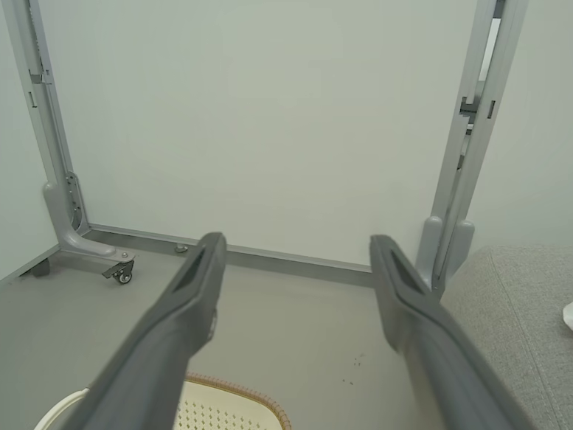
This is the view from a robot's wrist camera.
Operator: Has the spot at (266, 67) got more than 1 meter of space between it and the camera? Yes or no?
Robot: no
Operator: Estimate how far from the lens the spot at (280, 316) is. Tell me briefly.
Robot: 0.846 meters or so.
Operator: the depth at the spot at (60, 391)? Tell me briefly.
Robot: Approximately 0.652 meters.
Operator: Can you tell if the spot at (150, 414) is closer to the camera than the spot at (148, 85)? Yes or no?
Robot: yes
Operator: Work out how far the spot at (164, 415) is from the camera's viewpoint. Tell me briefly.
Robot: Around 0.066 meters.
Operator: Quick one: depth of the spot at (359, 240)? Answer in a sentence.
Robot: It's roughly 0.884 meters from the lens.
